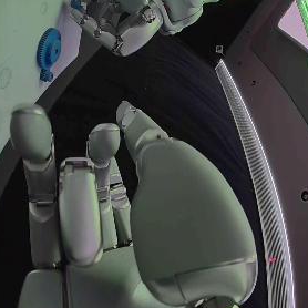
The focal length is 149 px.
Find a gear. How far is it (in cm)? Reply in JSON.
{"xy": [48, 48], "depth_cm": 19.7}
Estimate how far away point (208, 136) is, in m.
1.448
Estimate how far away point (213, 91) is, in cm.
216.2
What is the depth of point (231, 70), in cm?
236.2
